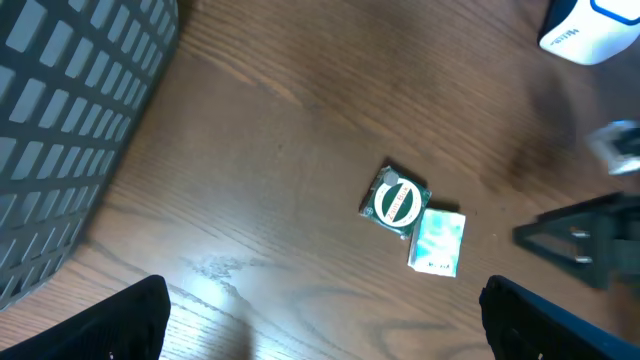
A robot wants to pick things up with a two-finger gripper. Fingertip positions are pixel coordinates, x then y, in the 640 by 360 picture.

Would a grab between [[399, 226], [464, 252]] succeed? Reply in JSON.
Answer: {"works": false, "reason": "finger_hits_object"}

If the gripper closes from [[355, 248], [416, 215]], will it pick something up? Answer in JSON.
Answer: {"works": false, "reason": "finger_hits_object"}

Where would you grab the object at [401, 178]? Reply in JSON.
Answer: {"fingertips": [[392, 241], [425, 183]]}

